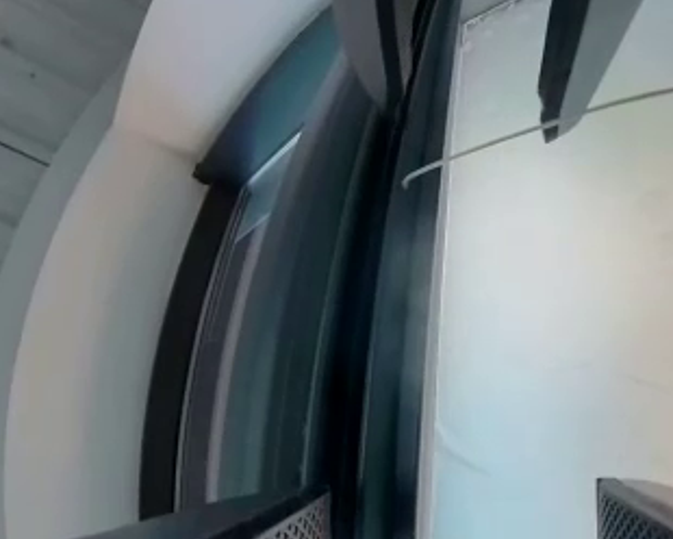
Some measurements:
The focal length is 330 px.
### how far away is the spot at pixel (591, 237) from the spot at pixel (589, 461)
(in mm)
113 millimeters

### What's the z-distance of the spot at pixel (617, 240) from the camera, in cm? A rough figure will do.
12 centimeters

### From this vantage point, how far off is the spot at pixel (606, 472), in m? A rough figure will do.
0.08 meters

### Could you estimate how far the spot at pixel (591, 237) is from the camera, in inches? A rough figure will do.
5 inches

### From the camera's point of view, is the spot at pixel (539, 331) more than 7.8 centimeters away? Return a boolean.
true

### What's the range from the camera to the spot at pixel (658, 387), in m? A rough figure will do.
0.08 meters

